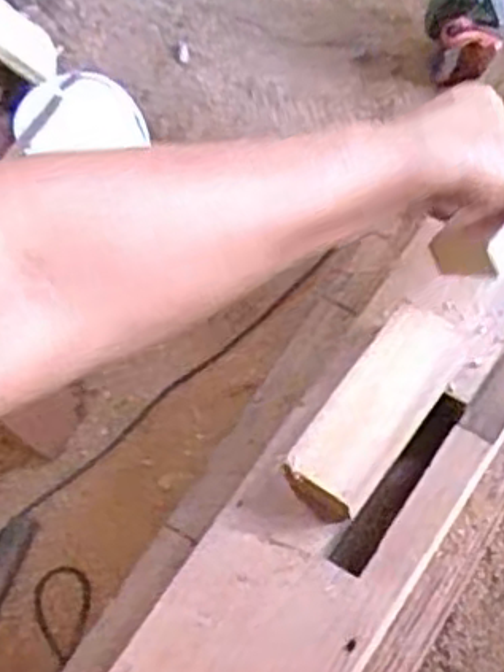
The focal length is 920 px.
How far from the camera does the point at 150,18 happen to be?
6.364ft

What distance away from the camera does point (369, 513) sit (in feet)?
2.017

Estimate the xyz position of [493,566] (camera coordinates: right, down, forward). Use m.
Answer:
(0.212, 0.203, 0.776)

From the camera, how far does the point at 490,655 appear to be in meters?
0.747

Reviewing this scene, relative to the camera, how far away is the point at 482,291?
662 mm

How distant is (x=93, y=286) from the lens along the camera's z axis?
16.58 inches

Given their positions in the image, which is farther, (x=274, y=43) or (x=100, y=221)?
(x=274, y=43)

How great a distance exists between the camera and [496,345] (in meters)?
0.644

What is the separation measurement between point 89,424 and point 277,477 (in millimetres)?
955

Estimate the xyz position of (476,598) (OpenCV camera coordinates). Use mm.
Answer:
(193, 226, 757)

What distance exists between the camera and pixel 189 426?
1.485m

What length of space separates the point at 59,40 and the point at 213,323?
2.319 feet

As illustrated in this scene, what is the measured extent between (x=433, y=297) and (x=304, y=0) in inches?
54.40

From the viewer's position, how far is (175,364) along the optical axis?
1.530 metres

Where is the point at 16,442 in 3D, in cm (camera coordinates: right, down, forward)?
(-36.7, 17.6, 151.8)

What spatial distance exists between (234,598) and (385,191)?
0.881 ft

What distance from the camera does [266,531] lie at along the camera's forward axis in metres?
0.597

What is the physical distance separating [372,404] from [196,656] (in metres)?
0.196

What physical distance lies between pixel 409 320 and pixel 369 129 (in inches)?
5.67
